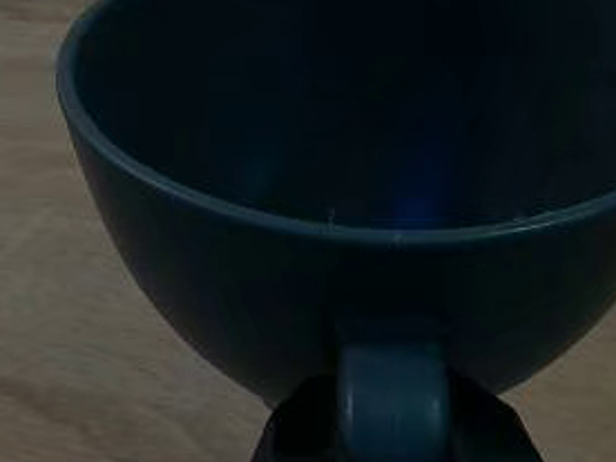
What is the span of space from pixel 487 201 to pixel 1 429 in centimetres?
12.9

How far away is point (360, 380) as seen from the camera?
0.288ft

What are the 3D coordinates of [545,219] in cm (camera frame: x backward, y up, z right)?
(-9.1, 0.1, 2.4)

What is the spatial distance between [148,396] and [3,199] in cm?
13.7

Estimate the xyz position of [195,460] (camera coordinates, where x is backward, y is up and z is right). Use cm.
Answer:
(-20.3, -5.3, -2.6)

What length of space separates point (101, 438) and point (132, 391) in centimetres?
1.9

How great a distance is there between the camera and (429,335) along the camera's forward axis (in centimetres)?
9.5

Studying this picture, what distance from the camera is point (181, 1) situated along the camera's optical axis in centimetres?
14.8

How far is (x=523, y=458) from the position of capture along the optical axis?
0.266ft

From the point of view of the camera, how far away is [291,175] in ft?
0.561

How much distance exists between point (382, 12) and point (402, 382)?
9.0cm

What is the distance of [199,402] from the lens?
0.222m

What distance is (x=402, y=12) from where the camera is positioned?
160 mm

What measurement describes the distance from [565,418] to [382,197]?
0.078m

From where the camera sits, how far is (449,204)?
0.564ft

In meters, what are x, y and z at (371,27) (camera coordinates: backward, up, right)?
(-0.162, 0.036, 0.011)

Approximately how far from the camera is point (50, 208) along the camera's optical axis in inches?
12.64
